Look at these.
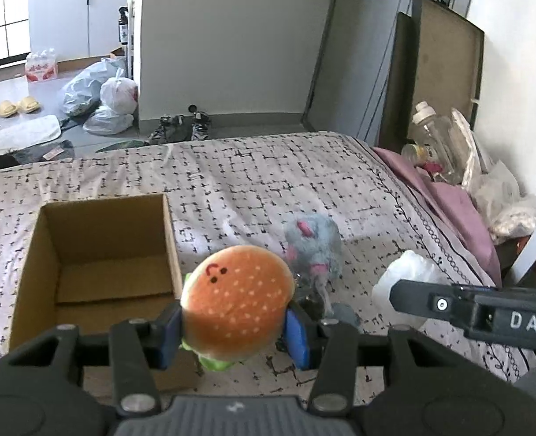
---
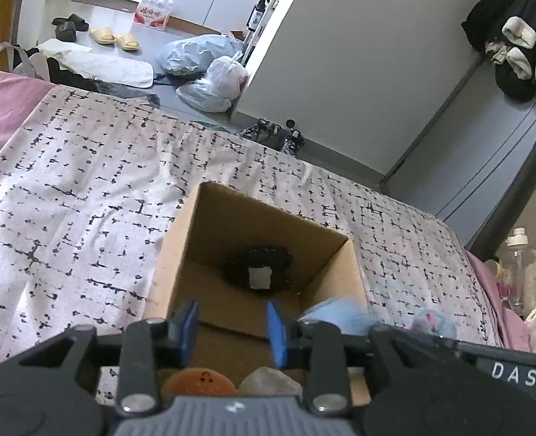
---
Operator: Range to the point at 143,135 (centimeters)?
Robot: 42.2
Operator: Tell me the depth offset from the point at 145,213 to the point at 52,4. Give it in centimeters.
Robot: 132.8
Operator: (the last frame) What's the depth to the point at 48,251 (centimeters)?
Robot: 25.5
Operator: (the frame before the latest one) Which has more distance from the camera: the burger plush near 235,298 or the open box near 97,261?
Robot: open box
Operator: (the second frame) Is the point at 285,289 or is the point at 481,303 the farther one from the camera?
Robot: point at 481,303
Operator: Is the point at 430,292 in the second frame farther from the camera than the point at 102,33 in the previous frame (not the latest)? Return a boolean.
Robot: false
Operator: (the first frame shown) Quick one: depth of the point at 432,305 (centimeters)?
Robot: 15.1
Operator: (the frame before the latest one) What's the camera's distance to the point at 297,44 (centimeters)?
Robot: 150.2
